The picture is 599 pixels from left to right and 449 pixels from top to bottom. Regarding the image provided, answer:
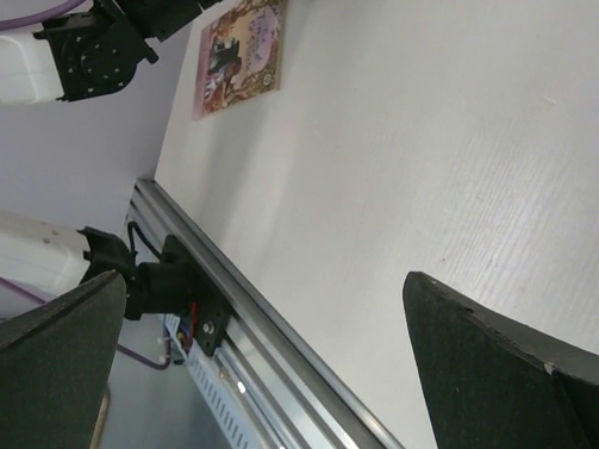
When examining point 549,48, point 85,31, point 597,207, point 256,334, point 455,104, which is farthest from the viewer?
point 256,334

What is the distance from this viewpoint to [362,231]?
0.367 meters

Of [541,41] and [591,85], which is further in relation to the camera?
[541,41]

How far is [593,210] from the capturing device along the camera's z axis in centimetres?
24.1

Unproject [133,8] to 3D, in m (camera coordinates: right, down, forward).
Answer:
(-0.136, -0.177, 0.371)

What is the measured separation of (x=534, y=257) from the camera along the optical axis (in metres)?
0.262

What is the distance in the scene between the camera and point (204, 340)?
53.0cm

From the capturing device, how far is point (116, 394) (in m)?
0.784

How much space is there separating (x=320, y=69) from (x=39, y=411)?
0.386 m

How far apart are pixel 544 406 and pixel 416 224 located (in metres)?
0.257

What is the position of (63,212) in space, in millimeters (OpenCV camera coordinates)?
(-402, -20, 772)

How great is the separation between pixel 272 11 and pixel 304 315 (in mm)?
324

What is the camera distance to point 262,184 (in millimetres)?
485

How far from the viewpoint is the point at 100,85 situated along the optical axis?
386 millimetres

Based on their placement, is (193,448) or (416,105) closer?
(416,105)

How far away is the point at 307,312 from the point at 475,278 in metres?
0.164

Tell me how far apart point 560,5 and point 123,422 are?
784 mm

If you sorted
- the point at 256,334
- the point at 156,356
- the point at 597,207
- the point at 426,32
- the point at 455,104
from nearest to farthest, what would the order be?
1. the point at 597,207
2. the point at 455,104
3. the point at 426,32
4. the point at 256,334
5. the point at 156,356

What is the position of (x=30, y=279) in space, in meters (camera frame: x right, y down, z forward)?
(-0.267, 0.054, 0.447)

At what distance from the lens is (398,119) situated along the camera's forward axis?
1.143 ft

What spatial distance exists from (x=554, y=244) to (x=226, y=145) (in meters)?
0.388

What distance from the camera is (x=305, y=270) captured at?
0.418 meters

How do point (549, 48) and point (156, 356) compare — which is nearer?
point (549, 48)
